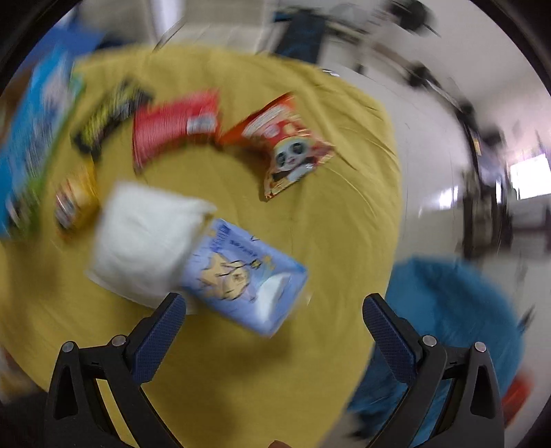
How wide is the blue pack seen at column 240, row 276 where the fingers would close on it? No need to be exact. Spell it out.
ten centimetres
Find the distance between the panda snack seen at column 276, row 129 and the camera. No need to be exact. Spell it out.
twenty centimetres
